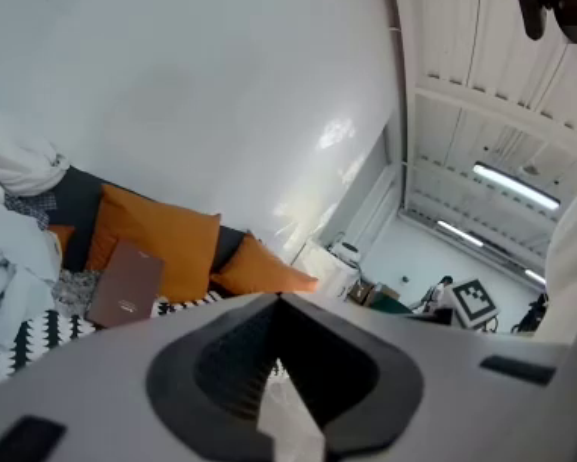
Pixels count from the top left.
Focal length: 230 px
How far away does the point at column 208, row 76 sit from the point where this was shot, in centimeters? The point at column 208, row 76 is at a depth of 65 cm.
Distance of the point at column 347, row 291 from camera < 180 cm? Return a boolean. False
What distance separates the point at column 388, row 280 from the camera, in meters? The distance between the lens and the point at column 388, row 280 is 5.70 m.
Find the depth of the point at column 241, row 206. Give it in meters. Looking through the camera, the point at column 241, row 206 is about 1.16 m away.
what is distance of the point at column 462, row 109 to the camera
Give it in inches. The depth of the point at column 462, row 109 is 75 in.
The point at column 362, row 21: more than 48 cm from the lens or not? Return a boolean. True
